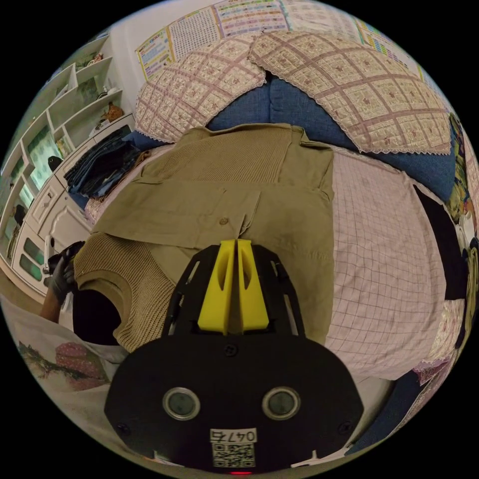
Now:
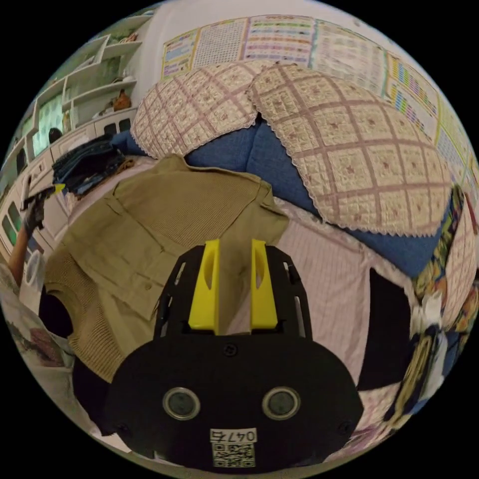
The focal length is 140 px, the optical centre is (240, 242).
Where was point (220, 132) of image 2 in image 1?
[236, 95]
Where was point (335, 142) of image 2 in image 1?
[345, 82]
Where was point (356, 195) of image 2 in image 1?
[379, 122]
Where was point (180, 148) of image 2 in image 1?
[198, 121]
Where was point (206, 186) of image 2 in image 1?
[241, 140]
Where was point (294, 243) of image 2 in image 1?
[346, 168]
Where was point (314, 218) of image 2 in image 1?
[349, 151]
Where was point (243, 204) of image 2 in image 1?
[285, 145]
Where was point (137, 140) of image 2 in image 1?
[146, 133]
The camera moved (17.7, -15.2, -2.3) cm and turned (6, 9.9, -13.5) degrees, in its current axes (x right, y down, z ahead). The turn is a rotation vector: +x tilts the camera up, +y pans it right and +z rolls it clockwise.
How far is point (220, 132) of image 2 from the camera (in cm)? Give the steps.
In image 1: (236, 95)
Lens distortion: too large to triangulate
Depth by eye ≈ 62.5 cm
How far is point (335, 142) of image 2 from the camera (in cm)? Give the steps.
In image 1: (345, 82)
Lens distortion: too large to triangulate
Depth by eye ≈ 42.8 cm
